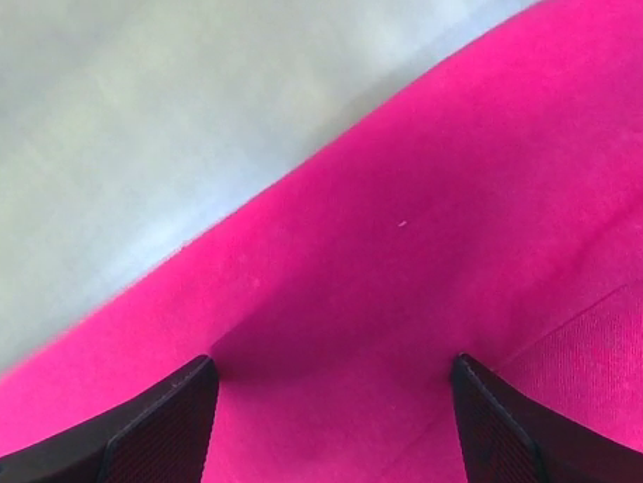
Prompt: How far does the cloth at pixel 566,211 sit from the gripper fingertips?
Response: 7.2 centimeters

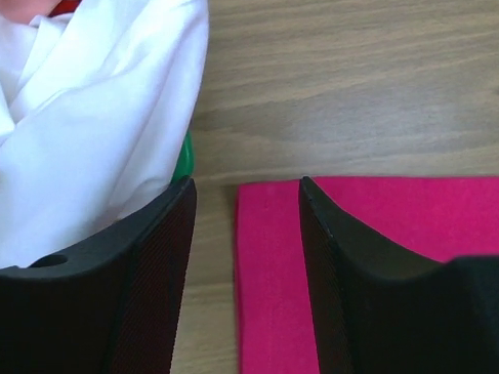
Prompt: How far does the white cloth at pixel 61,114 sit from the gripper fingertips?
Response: 6.6 centimeters

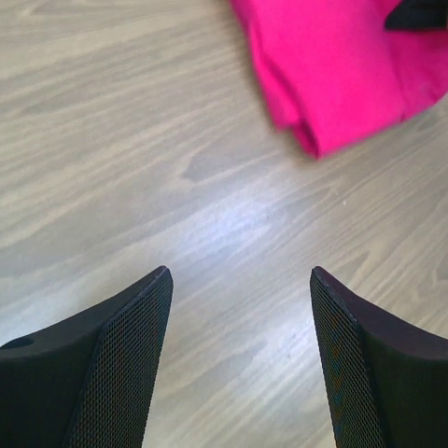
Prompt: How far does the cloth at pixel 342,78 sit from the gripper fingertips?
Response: 28.2 centimeters

